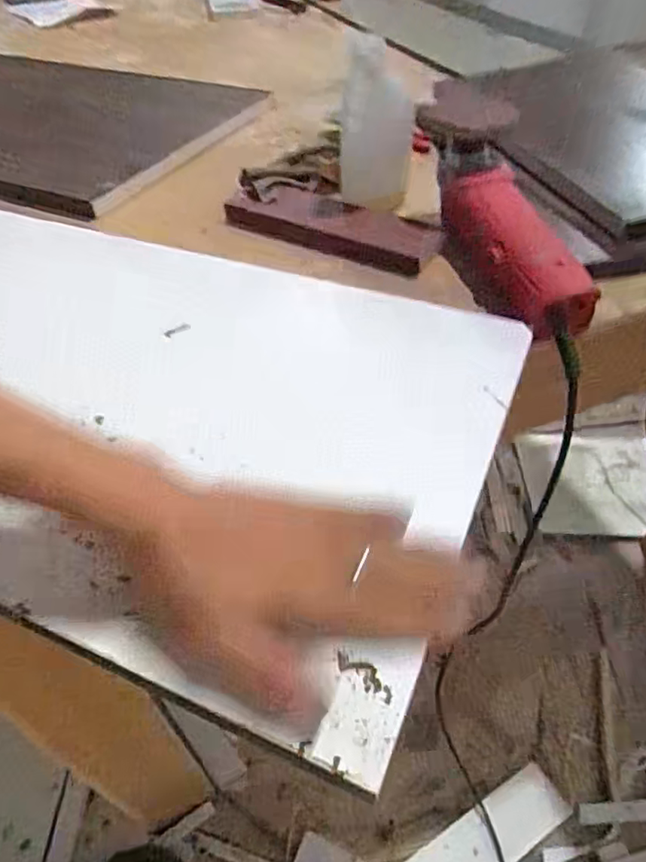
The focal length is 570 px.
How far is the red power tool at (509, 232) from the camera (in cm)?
52.7
